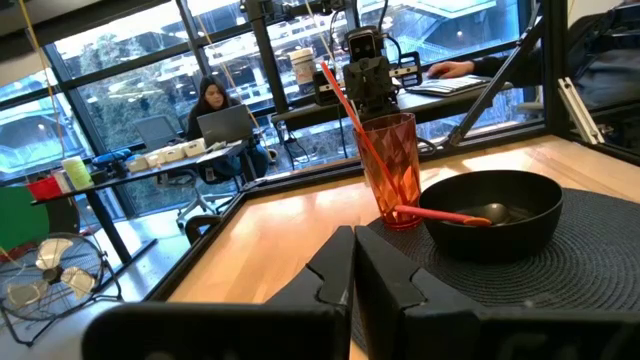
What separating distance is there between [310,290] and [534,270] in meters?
0.35

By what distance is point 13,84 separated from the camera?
315.9 centimetres

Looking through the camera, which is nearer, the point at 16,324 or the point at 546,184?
the point at 546,184

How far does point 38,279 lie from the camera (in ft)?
6.60

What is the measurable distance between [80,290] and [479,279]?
2.52 metres

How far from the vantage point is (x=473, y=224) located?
0.36 m

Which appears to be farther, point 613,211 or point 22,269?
point 22,269

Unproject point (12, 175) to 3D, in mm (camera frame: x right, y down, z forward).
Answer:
(-3342, -82, 3446)

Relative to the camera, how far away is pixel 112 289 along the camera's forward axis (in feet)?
7.64

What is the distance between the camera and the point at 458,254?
37.4 centimetres

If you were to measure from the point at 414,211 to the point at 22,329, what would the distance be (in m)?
2.90

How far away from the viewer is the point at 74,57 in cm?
308.5

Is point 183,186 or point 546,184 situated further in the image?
point 183,186

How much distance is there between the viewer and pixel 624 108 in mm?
649

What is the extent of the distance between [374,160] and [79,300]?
2520 mm

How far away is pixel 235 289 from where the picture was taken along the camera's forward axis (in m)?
0.45

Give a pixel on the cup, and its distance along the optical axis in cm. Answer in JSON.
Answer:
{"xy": [389, 164], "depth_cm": 45.2}

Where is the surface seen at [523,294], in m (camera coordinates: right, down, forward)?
(0.191, 0.106, 0.305)
